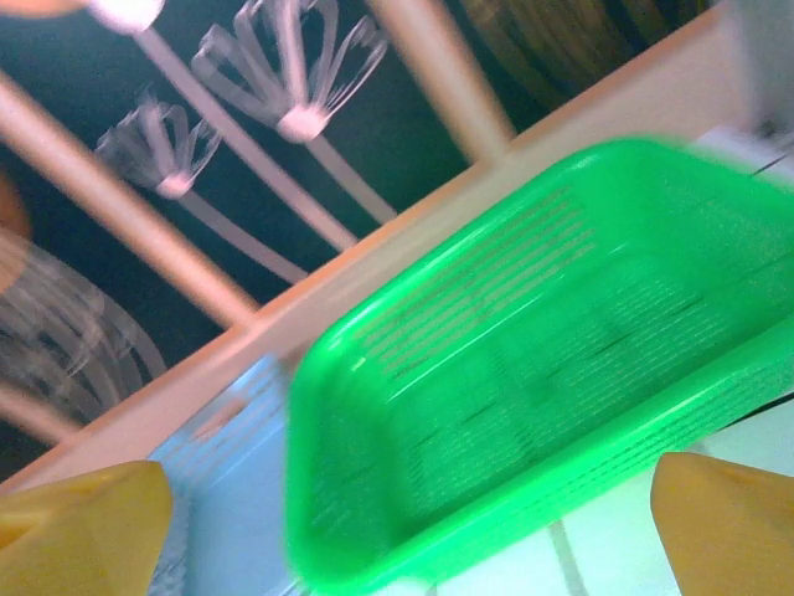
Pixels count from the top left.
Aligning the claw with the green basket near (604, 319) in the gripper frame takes 17.1 cm right and 12.2 cm down.
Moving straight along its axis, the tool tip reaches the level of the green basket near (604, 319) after 29.1 cm.
